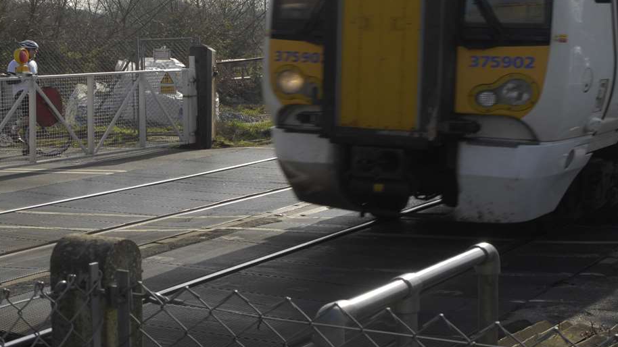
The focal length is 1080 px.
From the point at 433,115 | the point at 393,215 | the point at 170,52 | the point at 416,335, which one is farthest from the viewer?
the point at 170,52

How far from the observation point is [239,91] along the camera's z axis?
90.0ft

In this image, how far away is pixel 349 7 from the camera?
8.69m

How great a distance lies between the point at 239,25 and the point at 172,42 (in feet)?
13.2

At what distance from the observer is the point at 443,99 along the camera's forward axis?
8.59 meters

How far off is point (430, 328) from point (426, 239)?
2.76m

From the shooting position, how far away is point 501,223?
930 cm

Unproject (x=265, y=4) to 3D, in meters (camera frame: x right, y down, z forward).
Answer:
(-1.41, -5.51, 34.89)

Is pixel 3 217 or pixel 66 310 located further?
pixel 3 217

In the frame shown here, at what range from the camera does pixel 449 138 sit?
8733 mm

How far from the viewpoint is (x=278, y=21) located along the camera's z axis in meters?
9.27

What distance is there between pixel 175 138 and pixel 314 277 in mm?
10908

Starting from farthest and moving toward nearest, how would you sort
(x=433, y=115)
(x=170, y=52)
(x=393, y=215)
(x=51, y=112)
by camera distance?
1. (x=170, y=52)
2. (x=51, y=112)
3. (x=393, y=215)
4. (x=433, y=115)

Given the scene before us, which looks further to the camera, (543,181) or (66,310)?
(543,181)

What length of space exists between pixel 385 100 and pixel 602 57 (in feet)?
6.11

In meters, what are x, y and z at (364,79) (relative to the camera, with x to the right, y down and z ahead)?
(0.44, -0.75, 8.69)

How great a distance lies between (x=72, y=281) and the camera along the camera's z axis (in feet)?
9.75

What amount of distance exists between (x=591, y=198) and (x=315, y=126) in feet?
9.34

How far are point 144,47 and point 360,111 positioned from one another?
2116 cm

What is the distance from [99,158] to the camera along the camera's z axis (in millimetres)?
17000

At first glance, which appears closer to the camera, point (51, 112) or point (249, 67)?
point (51, 112)

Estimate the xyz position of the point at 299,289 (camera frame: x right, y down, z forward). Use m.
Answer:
(-0.07, 0.85, 7.98)

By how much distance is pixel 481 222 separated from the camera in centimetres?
932
